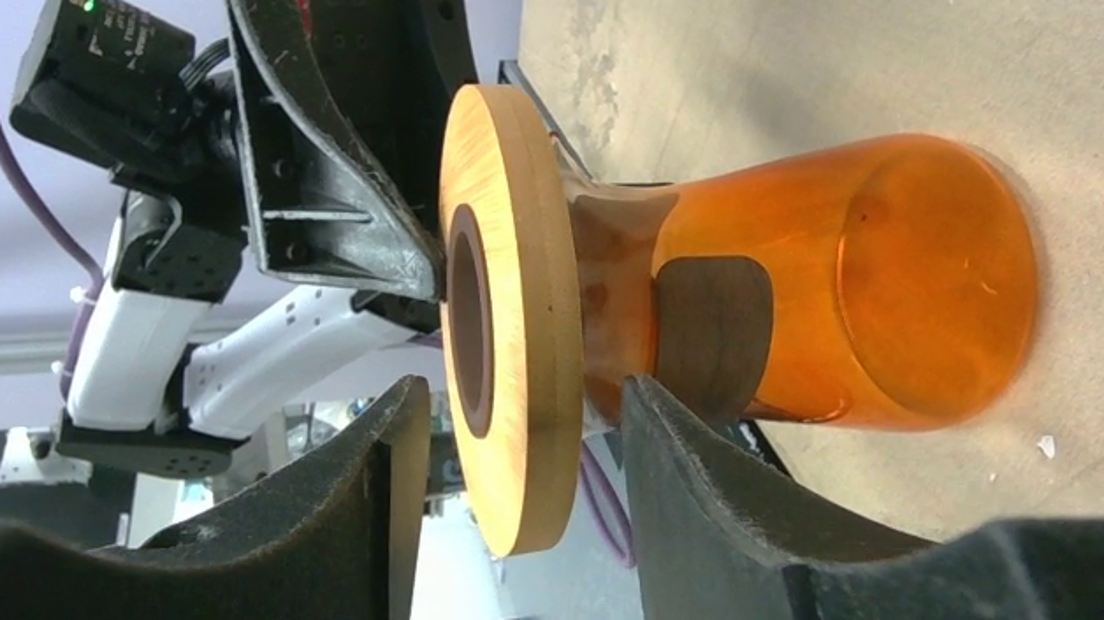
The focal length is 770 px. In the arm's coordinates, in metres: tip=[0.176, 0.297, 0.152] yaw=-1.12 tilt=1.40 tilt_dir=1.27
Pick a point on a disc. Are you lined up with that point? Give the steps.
Disc: at (510, 310)
Going straight down, the gripper lands at: (1100, 350)
Gap right in the picture ≈ -0.005 m
Gap up in the picture ≈ 0.015 m
Picture right, in the arm's axes = (cos(yaw), sin(yaw)) = (cos(-1.12), sin(-1.12)) = (0.436, -0.900)
Picture up, in the arm's axes = (-sin(yaw), cos(yaw)) = (0.900, 0.436)
Move = gap right × picture right + gap up × picture up = -0.005 × (0.436, -0.900) + 0.015 × (0.900, 0.436) = (0.011, 0.011) m
New position = tip + move = (0.176, 0.297) + (0.011, 0.011) = (0.187, 0.308) m
Length of the move = √(0.011² + 0.011²) = 0.016 m
Lined up (within 0.02 m)? 0.016 < 0.02, so yes
